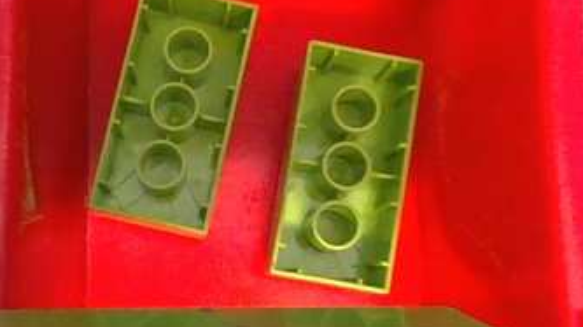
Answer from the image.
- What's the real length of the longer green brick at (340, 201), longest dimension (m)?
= 0.062
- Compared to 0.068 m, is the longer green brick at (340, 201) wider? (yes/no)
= no
